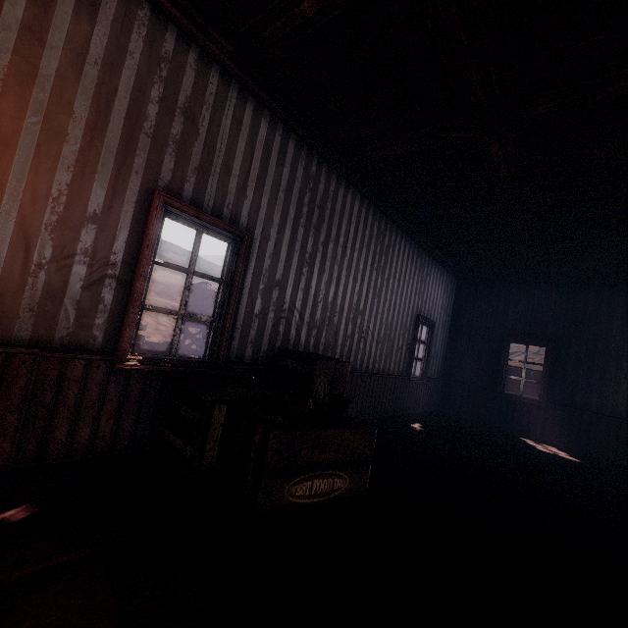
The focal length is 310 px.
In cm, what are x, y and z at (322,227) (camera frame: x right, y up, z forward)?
(12, 124, 449)

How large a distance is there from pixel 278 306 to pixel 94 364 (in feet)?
6.67

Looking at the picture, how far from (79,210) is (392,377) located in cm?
575

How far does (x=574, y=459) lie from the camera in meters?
5.84

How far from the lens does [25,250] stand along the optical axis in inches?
85.4

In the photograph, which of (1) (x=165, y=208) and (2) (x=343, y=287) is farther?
(2) (x=343, y=287)

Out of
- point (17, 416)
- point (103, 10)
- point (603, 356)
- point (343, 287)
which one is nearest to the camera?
point (17, 416)

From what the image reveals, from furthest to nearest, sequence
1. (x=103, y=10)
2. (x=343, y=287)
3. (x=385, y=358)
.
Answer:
(x=385, y=358) > (x=343, y=287) > (x=103, y=10)

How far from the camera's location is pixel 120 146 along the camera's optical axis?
2.54m

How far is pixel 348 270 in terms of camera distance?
5.08m

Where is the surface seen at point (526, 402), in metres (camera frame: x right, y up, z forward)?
(5.15, -2.15, 7.61)

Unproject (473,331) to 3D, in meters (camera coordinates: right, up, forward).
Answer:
(4.41, -0.48, 8.69)

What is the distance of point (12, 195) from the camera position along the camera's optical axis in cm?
210

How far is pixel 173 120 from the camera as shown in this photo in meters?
2.82

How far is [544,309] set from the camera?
776 cm

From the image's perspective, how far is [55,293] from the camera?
7.59 feet

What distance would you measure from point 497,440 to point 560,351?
2921mm

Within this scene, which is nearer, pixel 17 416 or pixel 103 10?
pixel 17 416

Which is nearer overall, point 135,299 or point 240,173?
point 135,299

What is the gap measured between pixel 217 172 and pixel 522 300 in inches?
318

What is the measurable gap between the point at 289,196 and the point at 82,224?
90.1 inches

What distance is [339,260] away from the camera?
4.86 meters

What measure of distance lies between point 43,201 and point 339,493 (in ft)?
10.2
